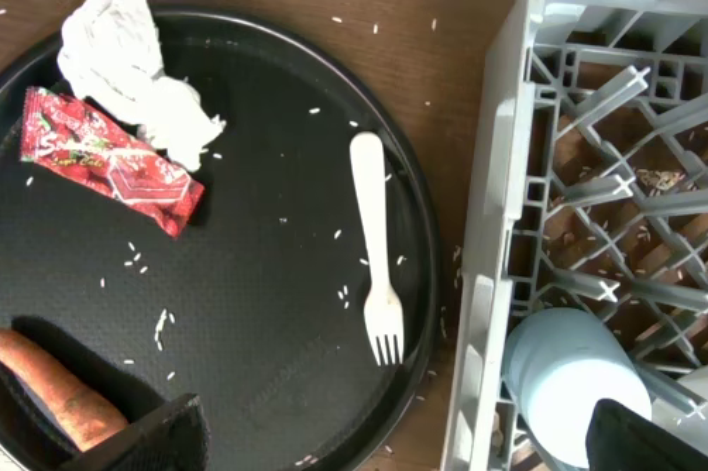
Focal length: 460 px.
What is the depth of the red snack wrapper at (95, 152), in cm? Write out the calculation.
Actual size ≈ 13.3 cm
Opposite edges: (24, 116), (196, 203)
Apparent size = √((196 - 24)² + (203 - 116)²) = 193 px
Depth = focal length · actual size / apparent size = 460 · 13.3 / 193 = 31.7 cm
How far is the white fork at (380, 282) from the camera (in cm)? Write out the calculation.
Actual size ≈ 16.1 cm
Opposite edges: (368, 132), (387, 364)
Apparent size = √((387 - 368)² + (364 - 132)²) = 233 px
Depth = focal length · actual size / apparent size = 460 · 16.1 / 233 = 31.8 cm
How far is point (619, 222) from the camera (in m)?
0.315
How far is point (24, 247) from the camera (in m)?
0.335
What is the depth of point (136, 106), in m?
0.310
